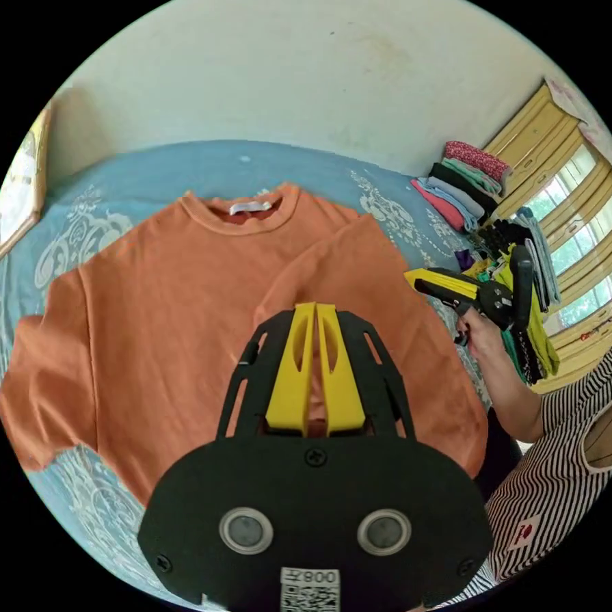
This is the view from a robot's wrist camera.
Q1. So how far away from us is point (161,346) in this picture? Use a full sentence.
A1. Measured from the camera, point (161,346) is 9.9 in away.

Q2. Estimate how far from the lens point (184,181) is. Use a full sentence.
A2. The z-distance from the camera to point (184,181) is 15.3 in.

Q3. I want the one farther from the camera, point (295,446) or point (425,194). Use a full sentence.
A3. In this photo, of point (295,446) and point (425,194), the more distant one is point (425,194).

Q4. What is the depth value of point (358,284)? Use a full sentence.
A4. The photo places point (358,284) at a depth of 15.9 in.

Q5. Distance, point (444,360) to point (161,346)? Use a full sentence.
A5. Measured in 3D, the distance from point (444,360) to point (161,346) is 24.4 in.

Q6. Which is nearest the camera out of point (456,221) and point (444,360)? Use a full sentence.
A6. Of point (456,221) and point (444,360), the camera is closer to point (444,360).

